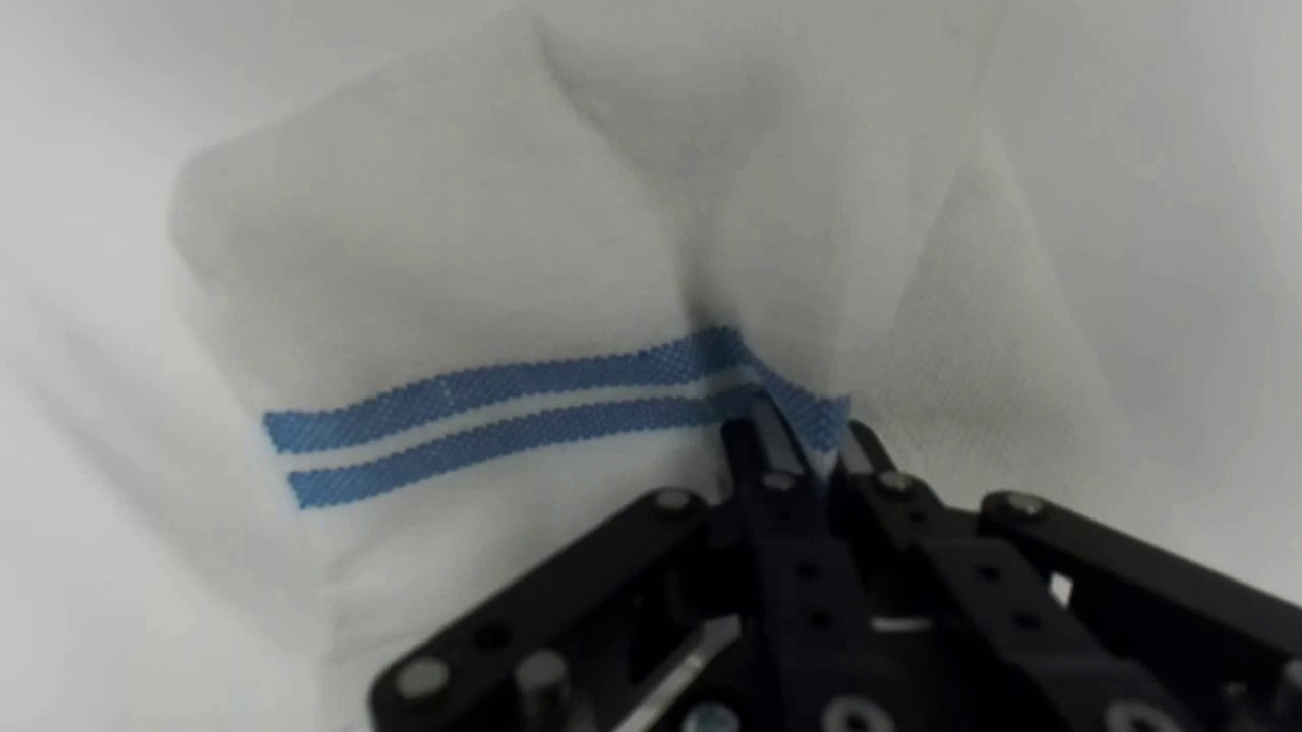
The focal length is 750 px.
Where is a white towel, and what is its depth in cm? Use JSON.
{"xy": [648, 209], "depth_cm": 16.8}
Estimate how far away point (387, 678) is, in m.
0.08
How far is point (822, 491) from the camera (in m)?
0.13
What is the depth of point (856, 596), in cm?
9.3
